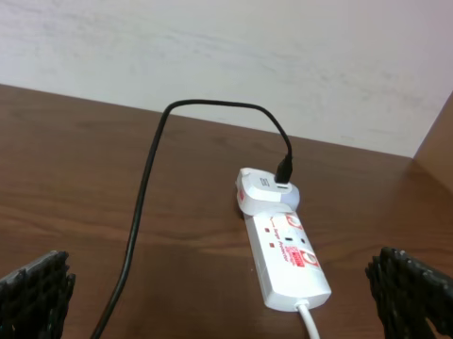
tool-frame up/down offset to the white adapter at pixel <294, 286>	Down: 143 mm
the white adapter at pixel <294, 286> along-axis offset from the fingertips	137 mm
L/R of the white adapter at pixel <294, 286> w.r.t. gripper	Right
